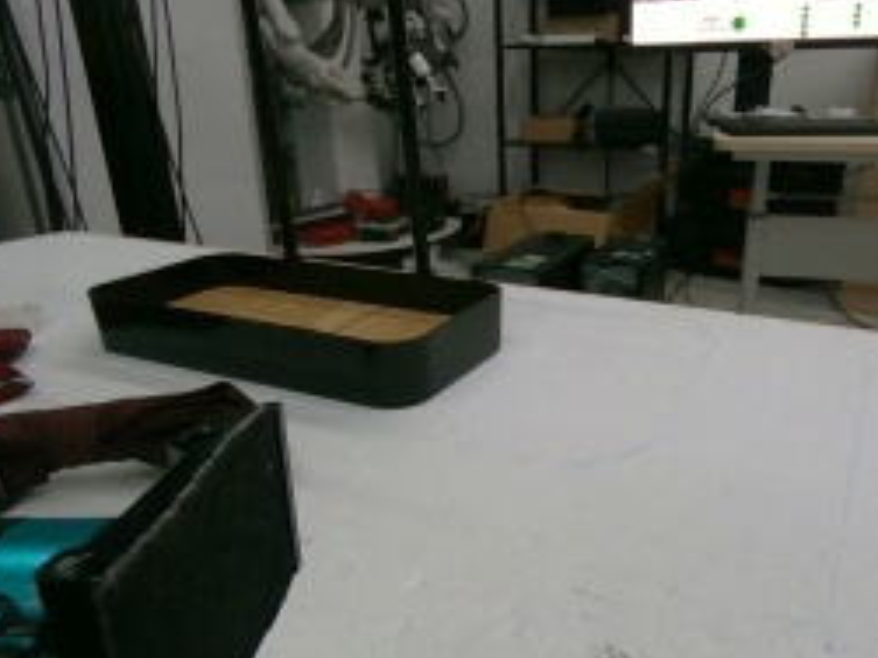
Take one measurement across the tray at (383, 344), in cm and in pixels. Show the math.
True size ≈ 20.0 cm
Opposite edges: (91, 300), (493, 353)
Size in pixels = √((493 − 91)² + (353 − 300)²) = 405 px
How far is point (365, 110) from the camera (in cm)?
309.1
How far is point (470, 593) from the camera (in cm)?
21.2
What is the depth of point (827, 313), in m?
2.499
